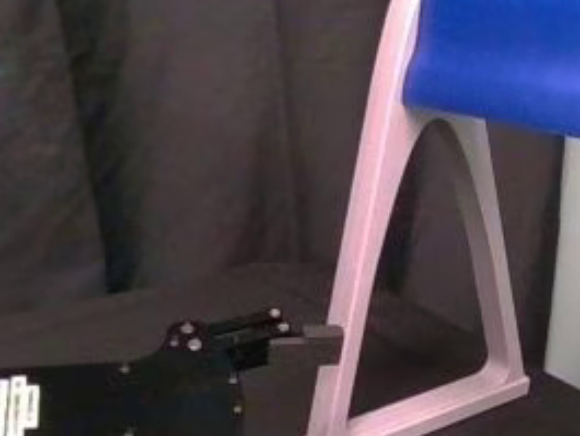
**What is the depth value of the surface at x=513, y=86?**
The camera is 39.1cm from the surface at x=513, y=86.

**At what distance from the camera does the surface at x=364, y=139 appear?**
46.9cm.

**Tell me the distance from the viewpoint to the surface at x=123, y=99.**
It's about 75.8cm away.

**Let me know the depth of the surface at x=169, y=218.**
It's roughly 80.1cm from the lens.

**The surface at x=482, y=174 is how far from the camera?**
The camera is 49.9cm from the surface at x=482, y=174.

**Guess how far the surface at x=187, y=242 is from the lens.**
Maybe 81.4cm.

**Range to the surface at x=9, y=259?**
73.5cm or so.

